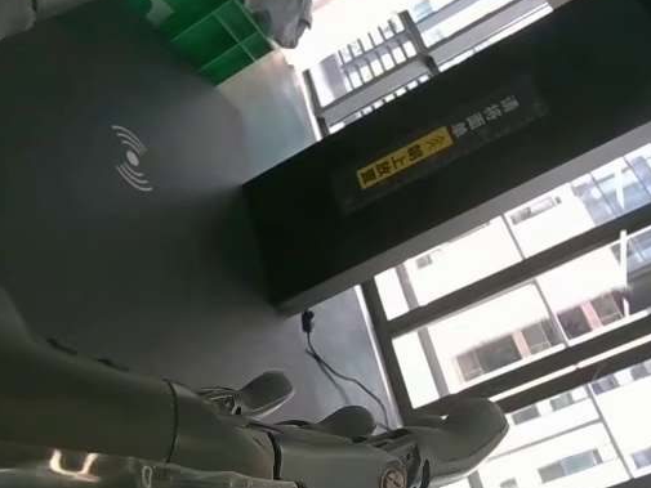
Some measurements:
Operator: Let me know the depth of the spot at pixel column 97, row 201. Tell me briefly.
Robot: The depth is 35.7cm.
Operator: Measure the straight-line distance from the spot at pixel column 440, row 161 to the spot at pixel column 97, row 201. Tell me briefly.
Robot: Best guess: 28.7cm.
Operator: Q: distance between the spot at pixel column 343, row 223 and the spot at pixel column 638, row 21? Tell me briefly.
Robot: Around 30.4cm, point to point.
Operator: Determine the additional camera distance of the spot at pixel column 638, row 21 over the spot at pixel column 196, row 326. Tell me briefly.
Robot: Around 6.6cm deeper.
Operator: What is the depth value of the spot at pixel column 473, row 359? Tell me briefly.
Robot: 323.4cm from the camera.
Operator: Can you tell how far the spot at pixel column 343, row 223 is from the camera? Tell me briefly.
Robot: The spot at pixel column 343, row 223 sits about 52.1cm away.
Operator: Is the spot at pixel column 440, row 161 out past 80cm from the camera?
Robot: no
